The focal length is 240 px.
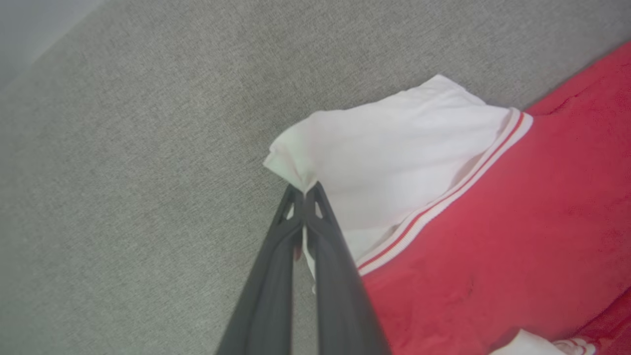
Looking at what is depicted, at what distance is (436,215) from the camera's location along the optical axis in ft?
0.535

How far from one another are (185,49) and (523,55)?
0.738ft

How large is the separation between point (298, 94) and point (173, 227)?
0.121 metres

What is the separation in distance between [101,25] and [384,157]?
0.211 metres

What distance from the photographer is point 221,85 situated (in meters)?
0.155

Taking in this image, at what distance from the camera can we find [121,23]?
6.14 inches

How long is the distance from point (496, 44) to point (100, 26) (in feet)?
0.880

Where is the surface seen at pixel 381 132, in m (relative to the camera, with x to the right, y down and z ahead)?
(0.042, -0.023, 0.154)

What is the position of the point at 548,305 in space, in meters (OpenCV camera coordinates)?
(0.176, 0.104, 0.172)

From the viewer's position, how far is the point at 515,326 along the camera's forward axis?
6.79 inches

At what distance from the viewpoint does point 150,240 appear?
0.159 metres

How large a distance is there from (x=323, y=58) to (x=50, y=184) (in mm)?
206

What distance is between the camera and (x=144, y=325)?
16.2cm

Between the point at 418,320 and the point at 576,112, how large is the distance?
181 millimetres

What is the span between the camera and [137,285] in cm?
16.0

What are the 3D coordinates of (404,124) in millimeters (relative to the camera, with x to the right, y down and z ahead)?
(57, -28, 155)

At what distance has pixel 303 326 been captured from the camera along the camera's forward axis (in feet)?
0.543

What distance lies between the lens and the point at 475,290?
0.548 ft
